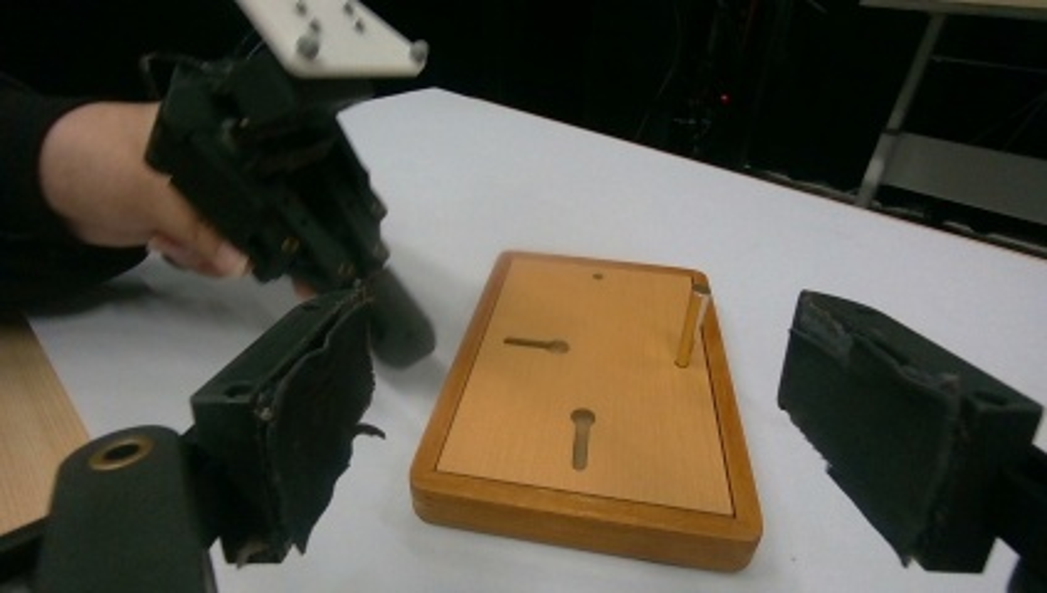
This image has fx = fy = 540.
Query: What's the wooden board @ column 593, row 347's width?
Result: About 12.0 cm, judging by the image.
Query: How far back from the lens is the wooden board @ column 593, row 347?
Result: 24.9 cm from the camera.
